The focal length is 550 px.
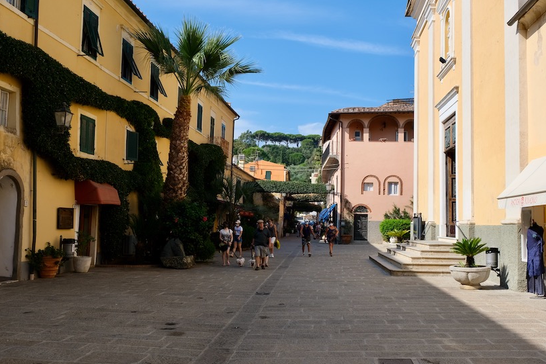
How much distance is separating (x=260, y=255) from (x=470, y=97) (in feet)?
26.0

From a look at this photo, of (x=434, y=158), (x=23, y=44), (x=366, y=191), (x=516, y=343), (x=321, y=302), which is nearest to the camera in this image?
(x=516, y=343)

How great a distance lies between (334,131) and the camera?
46865 millimetres

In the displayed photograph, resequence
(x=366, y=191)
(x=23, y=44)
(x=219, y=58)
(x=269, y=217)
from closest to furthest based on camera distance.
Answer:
(x=23, y=44) < (x=219, y=58) < (x=269, y=217) < (x=366, y=191)

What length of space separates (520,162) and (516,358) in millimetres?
6754

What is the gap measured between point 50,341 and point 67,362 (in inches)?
45.9

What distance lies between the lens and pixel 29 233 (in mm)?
13598

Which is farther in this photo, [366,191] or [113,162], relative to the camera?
[366,191]

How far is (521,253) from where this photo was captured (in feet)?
38.8

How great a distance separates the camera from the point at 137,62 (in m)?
20.4

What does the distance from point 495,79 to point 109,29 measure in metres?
12.1

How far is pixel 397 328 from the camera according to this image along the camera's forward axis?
796cm

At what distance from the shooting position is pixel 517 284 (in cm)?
1186

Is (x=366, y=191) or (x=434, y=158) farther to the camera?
(x=366, y=191)

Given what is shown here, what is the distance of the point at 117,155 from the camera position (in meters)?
18.5

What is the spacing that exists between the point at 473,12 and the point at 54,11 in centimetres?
1165

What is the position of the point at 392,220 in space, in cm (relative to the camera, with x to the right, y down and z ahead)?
(775, 250, 3502)

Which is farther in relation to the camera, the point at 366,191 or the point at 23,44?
the point at 366,191

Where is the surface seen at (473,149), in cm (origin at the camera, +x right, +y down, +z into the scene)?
(573, -93, 1535)

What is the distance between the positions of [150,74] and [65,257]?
9114mm

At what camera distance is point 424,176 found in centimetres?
2295

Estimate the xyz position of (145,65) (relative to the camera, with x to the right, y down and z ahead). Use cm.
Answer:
(-488, -446, 2107)

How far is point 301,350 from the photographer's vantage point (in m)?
6.67
